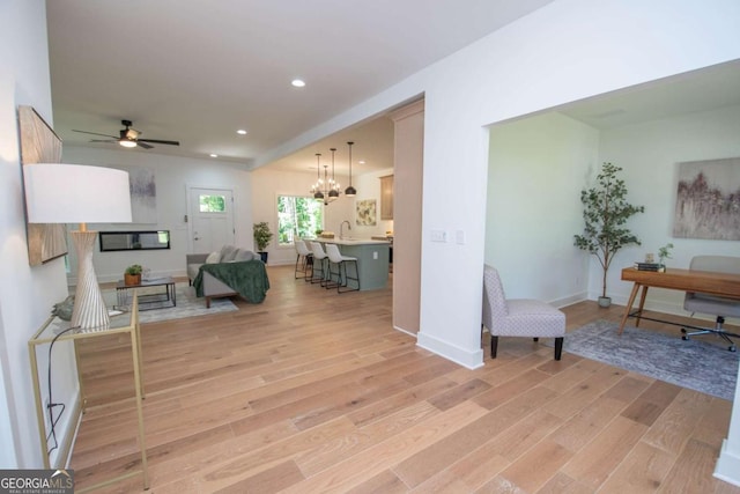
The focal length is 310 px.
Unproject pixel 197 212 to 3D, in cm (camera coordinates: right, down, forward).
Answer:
(-416, -84, 757)

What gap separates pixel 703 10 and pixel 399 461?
8.88 feet

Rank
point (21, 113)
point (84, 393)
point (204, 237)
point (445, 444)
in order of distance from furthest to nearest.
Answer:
point (204, 237), point (84, 393), point (445, 444), point (21, 113)

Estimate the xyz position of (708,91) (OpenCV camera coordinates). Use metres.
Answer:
(3.64, -1.67, 3.39)

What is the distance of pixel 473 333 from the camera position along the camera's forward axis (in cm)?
271

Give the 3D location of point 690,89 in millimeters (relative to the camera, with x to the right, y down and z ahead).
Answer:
(3401, -1667, 3332)

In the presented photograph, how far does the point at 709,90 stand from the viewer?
3354mm

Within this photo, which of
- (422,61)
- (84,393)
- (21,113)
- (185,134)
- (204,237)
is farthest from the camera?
(204,237)

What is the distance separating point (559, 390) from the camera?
7.74 feet

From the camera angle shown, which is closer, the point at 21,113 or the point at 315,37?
the point at 21,113

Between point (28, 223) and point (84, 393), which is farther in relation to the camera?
point (84, 393)

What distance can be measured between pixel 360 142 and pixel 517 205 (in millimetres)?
3185

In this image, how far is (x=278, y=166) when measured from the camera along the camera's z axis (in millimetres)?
8344

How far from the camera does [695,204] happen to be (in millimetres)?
4051

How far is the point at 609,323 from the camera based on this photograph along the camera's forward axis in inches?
153

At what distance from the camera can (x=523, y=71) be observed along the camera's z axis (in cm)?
223

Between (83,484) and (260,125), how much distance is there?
14.7 ft

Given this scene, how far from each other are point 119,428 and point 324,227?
8.00 meters

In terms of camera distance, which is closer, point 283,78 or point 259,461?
point 259,461

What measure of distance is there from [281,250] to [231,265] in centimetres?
453

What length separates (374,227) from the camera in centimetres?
950

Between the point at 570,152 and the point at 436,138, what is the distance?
2.74 metres

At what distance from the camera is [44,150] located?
162cm
